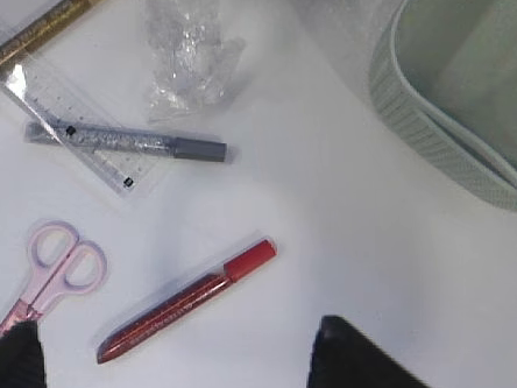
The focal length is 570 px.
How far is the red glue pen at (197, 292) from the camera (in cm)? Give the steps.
Actual size ≈ 12.9 cm
Endpoints: (97, 356), (272, 246)
Size in pixels = √((272 - 97)² + (356 - 246)²) = 207 px
Distance = focal length · actual size / size in pixels = 570 · 12.9 / 207 = 35.5 cm
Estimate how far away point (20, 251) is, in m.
0.37
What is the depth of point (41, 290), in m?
0.37
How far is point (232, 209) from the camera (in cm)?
36.7
